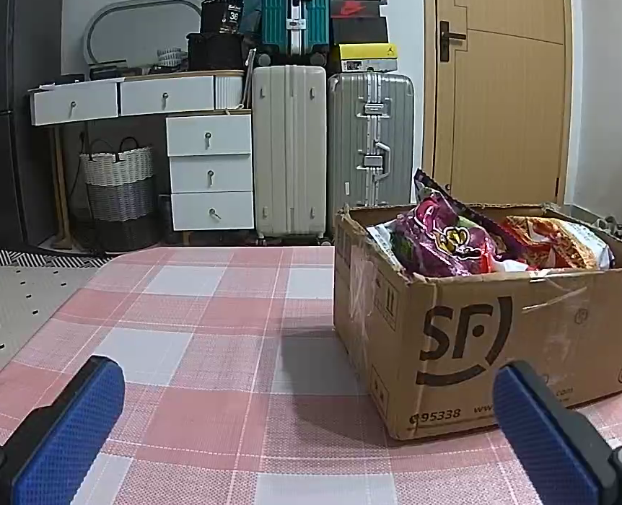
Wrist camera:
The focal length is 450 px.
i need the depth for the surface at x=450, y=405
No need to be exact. about 0.3 metres
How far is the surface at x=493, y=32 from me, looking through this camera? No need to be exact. about 2.5 metres
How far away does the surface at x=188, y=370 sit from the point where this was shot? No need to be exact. about 0.4 metres
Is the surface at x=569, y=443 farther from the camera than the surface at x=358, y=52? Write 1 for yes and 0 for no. 0
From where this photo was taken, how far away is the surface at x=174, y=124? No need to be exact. about 2.1 metres
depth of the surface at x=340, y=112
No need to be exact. about 2.2 metres
